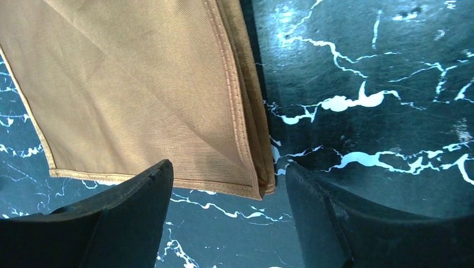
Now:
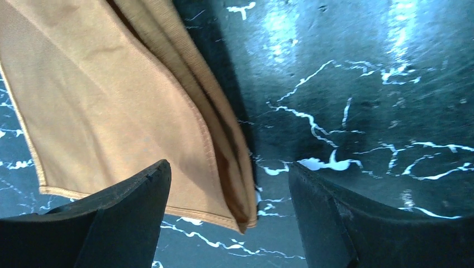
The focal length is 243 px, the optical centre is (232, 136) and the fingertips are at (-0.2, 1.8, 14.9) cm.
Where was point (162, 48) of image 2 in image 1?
out of view
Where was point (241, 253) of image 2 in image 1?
[262, 221]
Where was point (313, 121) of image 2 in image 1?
[335, 50]
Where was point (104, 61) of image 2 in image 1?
[102, 9]
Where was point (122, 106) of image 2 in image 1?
[123, 68]
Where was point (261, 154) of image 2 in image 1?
[276, 100]
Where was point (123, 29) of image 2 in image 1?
out of view
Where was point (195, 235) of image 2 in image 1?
[211, 207]
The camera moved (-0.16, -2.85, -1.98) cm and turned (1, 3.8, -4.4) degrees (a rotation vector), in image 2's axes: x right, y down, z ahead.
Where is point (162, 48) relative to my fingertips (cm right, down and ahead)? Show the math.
Same point in image 1: out of view, so can't triangulate
Depth by eye ≈ 14.9 cm
Right of the camera = (x - centre x) × depth / focal length = (162 - 232) × 14.9 / 243 = -4.3 cm
Down from the camera = (y - centre y) × depth / focal length = (48 - 136) × 14.9 / 243 = -5.4 cm
Offset = (right, down, depth) - fingertips = (-4.3, -5.4, 14.9) - (-0.2, 1.8, 14.9) = (-4.1, -7.2, 0.0) cm
Is that point where the fingertips would close? no
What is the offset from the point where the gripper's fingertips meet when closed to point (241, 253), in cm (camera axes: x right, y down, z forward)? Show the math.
Same point in image 1: (262, 221)
Lens distortion: small
With the camera's turn undone = (262, 221) rotated by (-1, -3.8, 4.4) degrees = (239, 227)
Disparity in y = 227 - 253 = -26 px
Pixels from centre = 227 - 136 = 91 px
Depth = (focal length × move down - pixels from centre × move ahead) / disparity = (243 × (-2.85) - 91 × (-1.98)) / (-26) = (-692.55 - (-180.18)) / (-26) = -512.37 / (-26) = 19.7 cm
Right of the camera = (x - centre x) × depth / focal length = (241 - 232) × 19.7 / 243 = 0.7 cm
Down from the camera = (y - centre y) × depth / focal length = (253 - 136) × 19.7 / 243 = 9.5 cm
Offset = (right, down, depth) - fingertips = (0.7, 9.5, 19.7) - (-0.2, 1.8, 14.9) = (0.9, 7.7, 4.8) cm
Is that point where the fingertips would close? no
